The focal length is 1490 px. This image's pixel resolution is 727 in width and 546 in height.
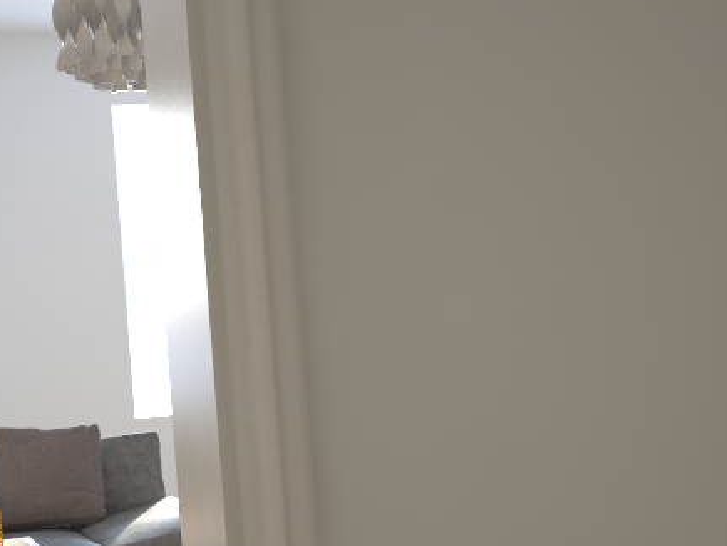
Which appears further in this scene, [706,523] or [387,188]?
[706,523]

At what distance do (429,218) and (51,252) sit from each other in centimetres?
718

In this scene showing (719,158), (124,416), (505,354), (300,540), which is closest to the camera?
(300,540)

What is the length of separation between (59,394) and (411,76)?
7179 mm

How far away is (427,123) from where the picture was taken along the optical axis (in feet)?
3.56

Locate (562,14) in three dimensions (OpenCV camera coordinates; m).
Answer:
(0.15, -0.20, 1.13)

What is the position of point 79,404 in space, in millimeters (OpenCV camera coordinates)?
(-1523, 710, 8054)

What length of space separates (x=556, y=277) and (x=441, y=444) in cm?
16

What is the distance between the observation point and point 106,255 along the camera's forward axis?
815 centimetres

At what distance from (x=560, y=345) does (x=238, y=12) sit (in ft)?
1.11

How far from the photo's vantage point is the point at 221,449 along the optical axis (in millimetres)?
1022

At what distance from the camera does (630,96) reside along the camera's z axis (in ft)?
3.75

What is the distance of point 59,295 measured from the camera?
8.06 m

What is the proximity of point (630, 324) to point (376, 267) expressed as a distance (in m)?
0.21

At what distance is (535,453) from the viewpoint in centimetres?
110

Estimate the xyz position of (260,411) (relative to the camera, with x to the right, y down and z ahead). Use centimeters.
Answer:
(-7, 10, 102)

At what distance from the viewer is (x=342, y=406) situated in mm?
1051

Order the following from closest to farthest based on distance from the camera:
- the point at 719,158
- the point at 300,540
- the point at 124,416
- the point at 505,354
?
the point at 300,540
the point at 505,354
the point at 719,158
the point at 124,416

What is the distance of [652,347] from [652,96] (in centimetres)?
20

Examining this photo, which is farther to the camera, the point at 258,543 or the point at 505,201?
the point at 505,201

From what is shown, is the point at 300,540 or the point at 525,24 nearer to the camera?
the point at 300,540

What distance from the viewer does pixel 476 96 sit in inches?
43.3

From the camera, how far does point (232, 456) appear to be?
103cm
